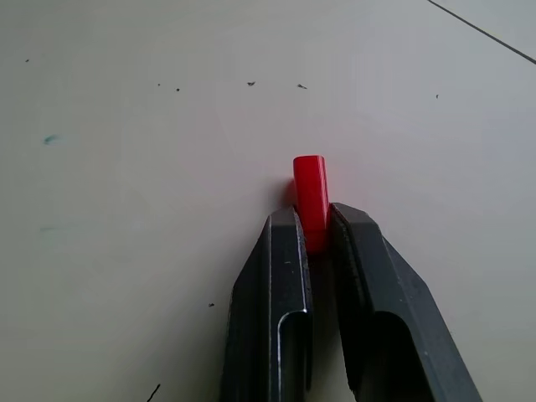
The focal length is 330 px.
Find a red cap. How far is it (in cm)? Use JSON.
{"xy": [310, 167], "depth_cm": 9.9}
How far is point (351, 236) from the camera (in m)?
0.074
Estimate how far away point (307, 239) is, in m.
0.093
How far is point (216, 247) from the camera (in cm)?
10.5
